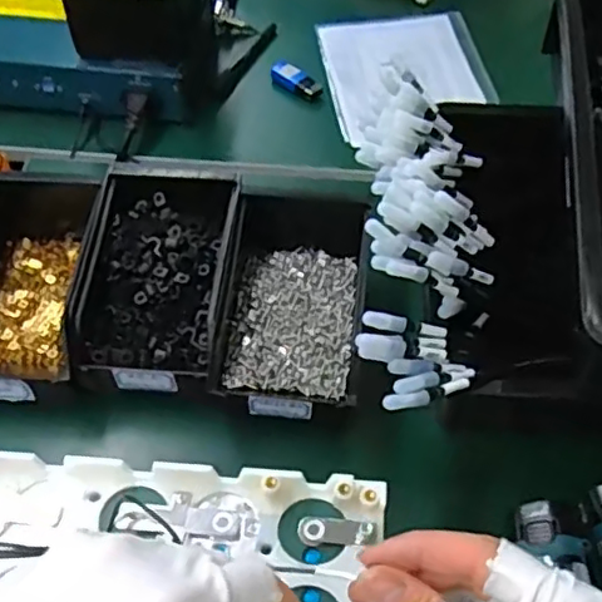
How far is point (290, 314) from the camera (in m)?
0.523
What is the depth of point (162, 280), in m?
0.521
